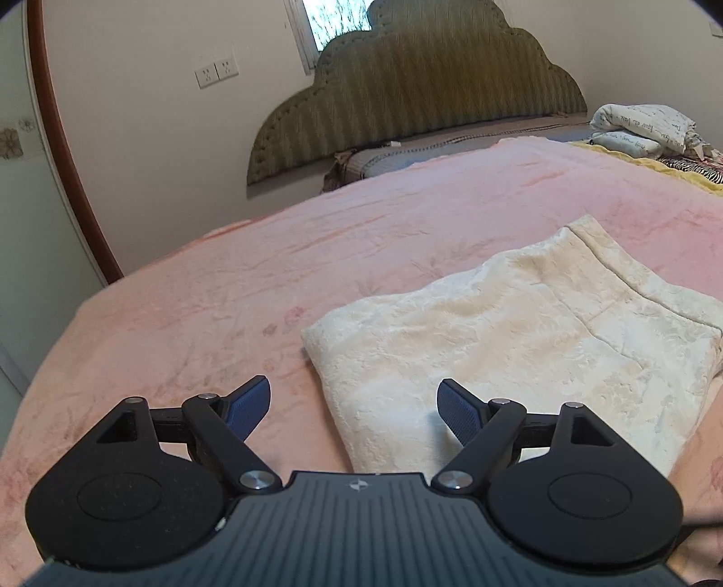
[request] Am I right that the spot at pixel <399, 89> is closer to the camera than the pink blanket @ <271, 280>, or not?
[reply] No
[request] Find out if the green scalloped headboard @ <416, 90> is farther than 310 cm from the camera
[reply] No
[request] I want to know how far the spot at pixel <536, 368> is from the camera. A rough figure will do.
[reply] 18 cm
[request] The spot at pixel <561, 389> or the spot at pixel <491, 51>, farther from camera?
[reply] The spot at pixel <491, 51>
